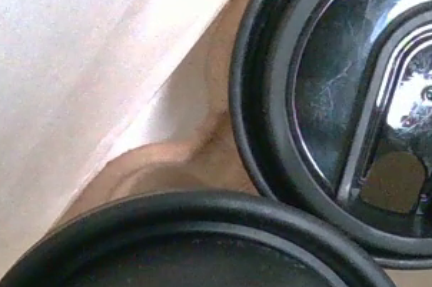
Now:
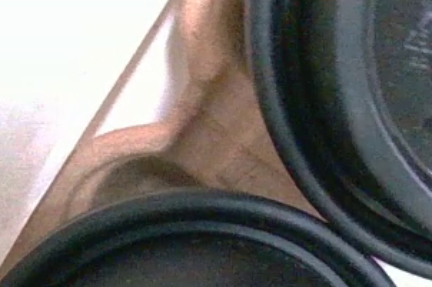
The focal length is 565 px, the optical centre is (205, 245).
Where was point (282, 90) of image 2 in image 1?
moved
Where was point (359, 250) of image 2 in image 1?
moved
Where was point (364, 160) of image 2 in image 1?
moved
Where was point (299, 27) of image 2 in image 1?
moved
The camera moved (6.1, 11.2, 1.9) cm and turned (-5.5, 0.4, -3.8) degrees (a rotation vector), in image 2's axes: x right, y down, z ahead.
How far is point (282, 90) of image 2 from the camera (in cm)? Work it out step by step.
In image 1: it moved, so can't triangulate
Estimated depth ≈ 9.4 cm
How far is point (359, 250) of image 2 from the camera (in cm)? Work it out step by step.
In image 1: it moved, so can't triangulate
Estimated depth ≈ 9.8 cm
